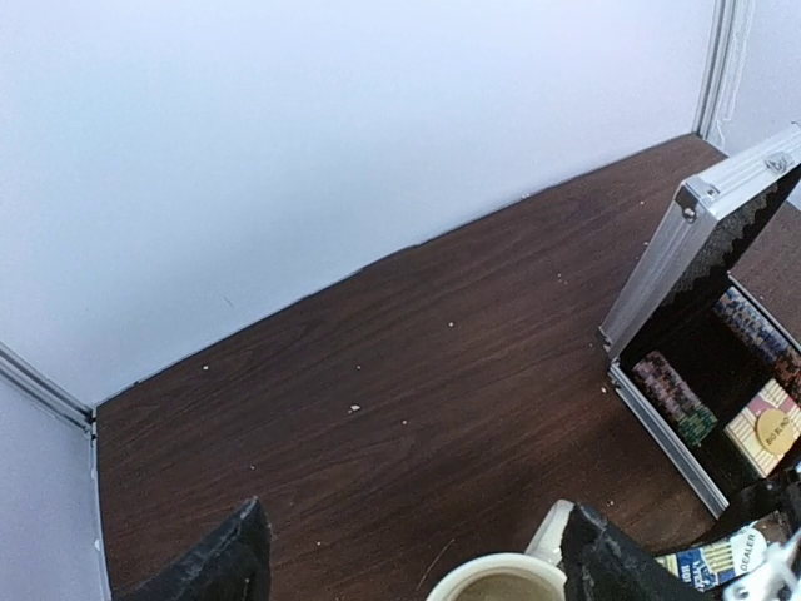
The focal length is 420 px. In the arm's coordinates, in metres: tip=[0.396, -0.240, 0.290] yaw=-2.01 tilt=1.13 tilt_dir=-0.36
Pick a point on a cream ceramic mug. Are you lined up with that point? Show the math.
Cream ceramic mug: at (505, 576)
Where the gripper would land if lowered vertically: (460, 572)
Offset right in the picture ≈ 0.025 m
Offset up in the picture ≈ -0.003 m
Picture right, in the arm's axes = (cos(yaw), sin(yaw)) = (cos(-2.01), sin(-2.01)) = (-0.425, -0.905)
Picture up, in the arm's axes = (-sin(yaw), cos(yaw)) = (0.905, -0.425)
Move = offset right × picture right + offset up × picture up = 0.025 × (-0.425, -0.905) + (-0.003) × (0.905, -0.425) = (-0.013, -0.021) m
Goal = tip + move = (0.396, -0.240) + (-0.013, -0.021) = (0.383, -0.261) m
Distance to move = √((-0.013)² + (-0.021)²) = 0.025 m
Lined up (within 0.02 m)? 0.025 ≥ 0.02, so no
